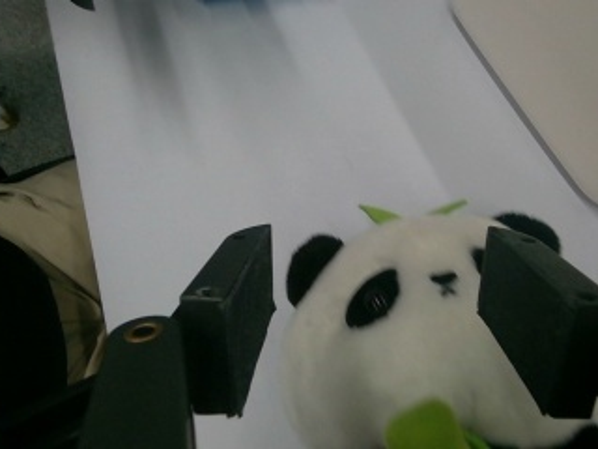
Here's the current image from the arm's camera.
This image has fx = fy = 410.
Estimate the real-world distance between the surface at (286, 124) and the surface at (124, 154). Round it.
5 inches
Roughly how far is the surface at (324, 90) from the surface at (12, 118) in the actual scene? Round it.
Somewhere around 47 inches.
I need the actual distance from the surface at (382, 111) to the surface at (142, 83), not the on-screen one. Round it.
Around 7 inches, point to point.
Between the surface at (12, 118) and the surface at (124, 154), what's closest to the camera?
It looks like the surface at (124, 154) is nearer.
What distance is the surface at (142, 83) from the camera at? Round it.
It's about 13 inches away.
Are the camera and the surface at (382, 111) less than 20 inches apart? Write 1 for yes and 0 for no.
1
